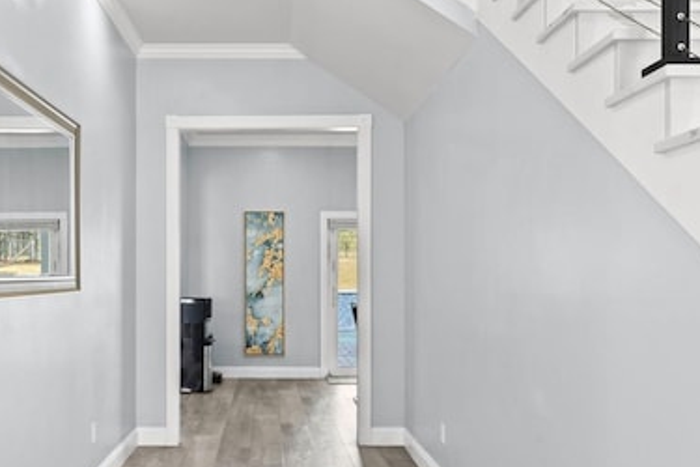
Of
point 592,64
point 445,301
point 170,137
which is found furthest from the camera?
point 170,137

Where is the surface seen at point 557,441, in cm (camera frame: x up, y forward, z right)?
(-63, 227, 62)

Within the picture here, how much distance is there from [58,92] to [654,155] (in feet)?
7.74

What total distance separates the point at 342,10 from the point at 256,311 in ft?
15.9

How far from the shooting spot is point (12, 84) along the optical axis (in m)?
2.42

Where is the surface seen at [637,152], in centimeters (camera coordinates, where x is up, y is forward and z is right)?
(19, 183, 67)

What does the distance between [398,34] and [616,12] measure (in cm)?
173

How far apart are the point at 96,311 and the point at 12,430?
128cm

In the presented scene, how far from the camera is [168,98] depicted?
482 cm

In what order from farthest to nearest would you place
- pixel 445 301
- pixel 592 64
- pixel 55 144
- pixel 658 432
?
pixel 445 301 → pixel 55 144 → pixel 592 64 → pixel 658 432

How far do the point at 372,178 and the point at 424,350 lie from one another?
1270 mm

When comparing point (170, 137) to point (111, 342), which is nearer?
point (111, 342)

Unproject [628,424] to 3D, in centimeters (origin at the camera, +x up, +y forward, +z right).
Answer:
(-47, 185, 67)

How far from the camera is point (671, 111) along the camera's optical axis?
1722 mm

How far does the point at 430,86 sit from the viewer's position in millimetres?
4094

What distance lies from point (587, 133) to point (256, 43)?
3122mm

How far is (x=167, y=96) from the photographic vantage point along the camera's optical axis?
4.82m

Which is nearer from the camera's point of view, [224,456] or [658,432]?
[658,432]

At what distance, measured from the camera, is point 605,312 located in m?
1.99

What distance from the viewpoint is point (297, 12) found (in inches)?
166

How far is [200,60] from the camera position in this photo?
15.9 ft

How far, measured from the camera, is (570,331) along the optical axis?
87.4 inches

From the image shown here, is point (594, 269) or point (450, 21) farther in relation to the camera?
point (450, 21)
